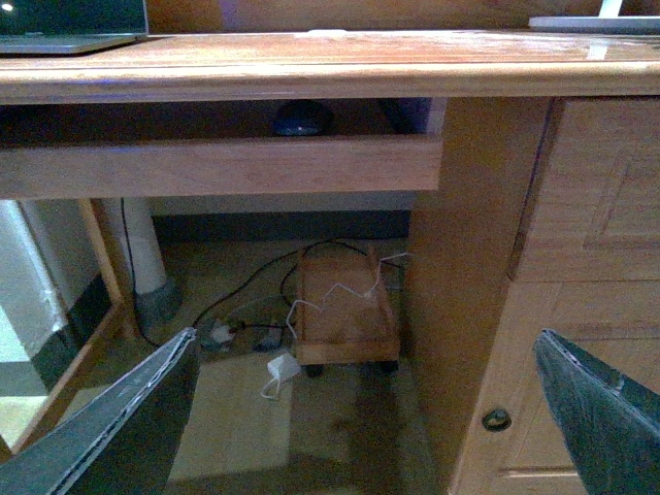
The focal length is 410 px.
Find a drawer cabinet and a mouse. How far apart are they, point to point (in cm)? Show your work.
Drawer cabinet: at (598, 206), depth ~ 40.8 cm
Mouse: at (302, 119), depth ~ 36.4 cm
Difference across the image ~ 30.2 cm
Depth difference = 40.8 - 36.4 = 4.4 cm
Distance = sqrt(difference across the image**2 + depth difference**2) = sqrt(30.2**2 + 4.4**2) = 30.5 cm
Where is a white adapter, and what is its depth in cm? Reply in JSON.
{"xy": [281, 368], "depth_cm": 113.2}
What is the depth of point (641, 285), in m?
0.460
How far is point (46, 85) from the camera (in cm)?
33.3
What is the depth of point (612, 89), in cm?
33.3
